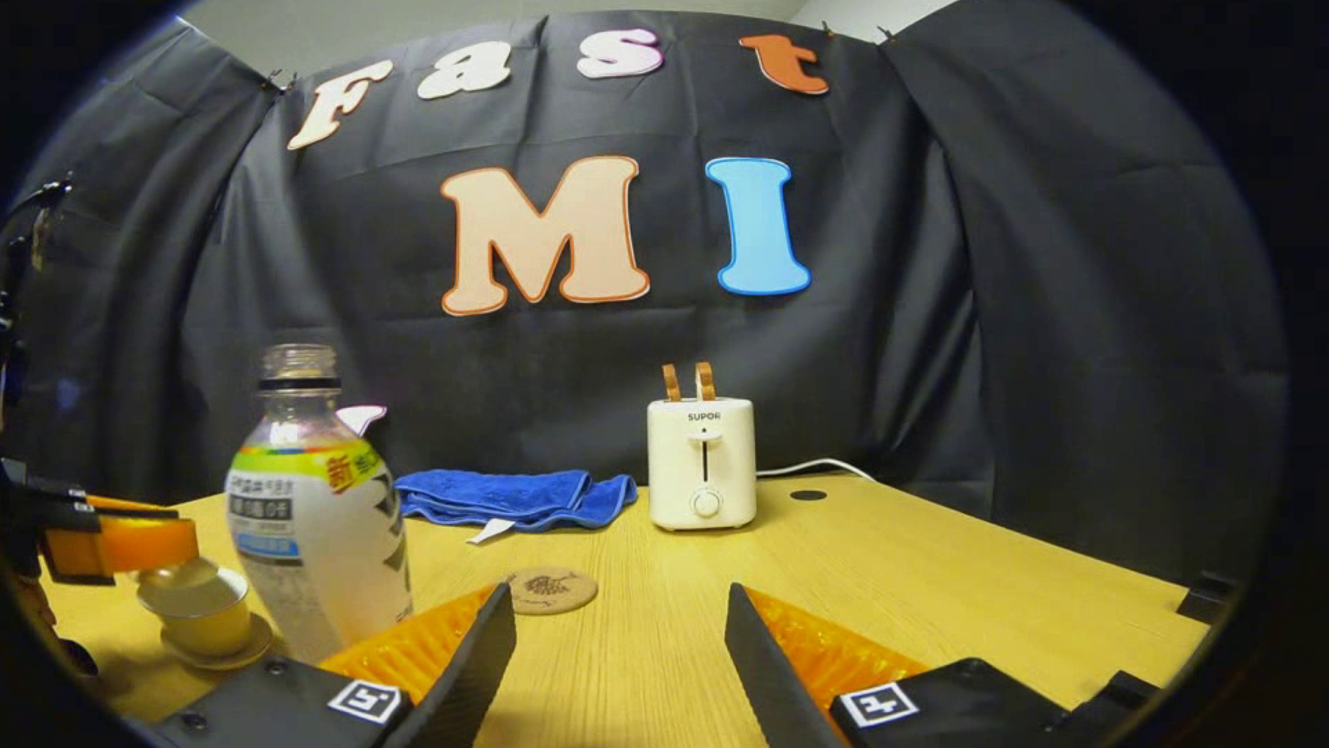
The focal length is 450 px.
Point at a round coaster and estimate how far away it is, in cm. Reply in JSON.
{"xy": [551, 589], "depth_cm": 35.1}
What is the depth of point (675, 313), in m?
0.75
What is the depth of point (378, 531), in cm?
11.8
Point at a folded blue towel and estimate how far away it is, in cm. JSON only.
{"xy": [512, 497], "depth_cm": 59.4}
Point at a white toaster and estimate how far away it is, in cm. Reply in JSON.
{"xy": [701, 461], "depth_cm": 49.5}
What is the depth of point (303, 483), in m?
0.10
